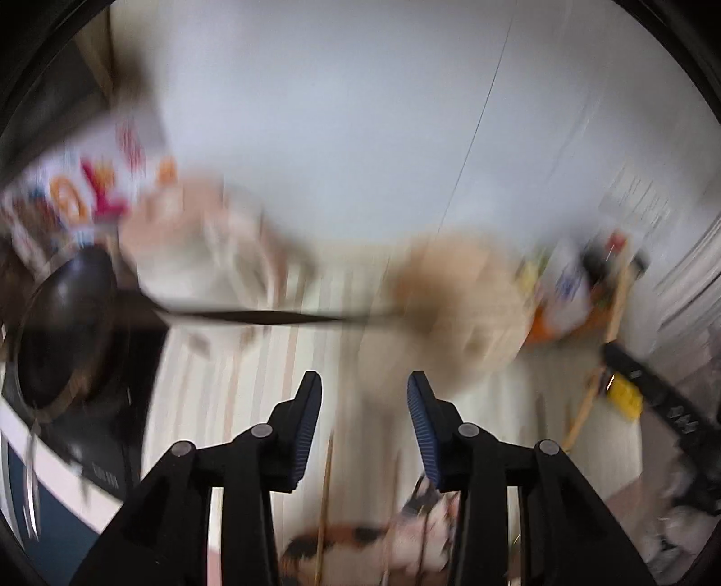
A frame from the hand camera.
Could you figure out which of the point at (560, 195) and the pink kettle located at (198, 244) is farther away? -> the point at (560, 195)
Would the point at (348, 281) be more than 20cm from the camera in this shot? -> yes
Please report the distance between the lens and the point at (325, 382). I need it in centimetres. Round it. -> 37cm
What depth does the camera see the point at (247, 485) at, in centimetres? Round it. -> 6cm
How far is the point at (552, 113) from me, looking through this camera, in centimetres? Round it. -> 22cm
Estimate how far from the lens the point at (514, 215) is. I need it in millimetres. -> 385mm
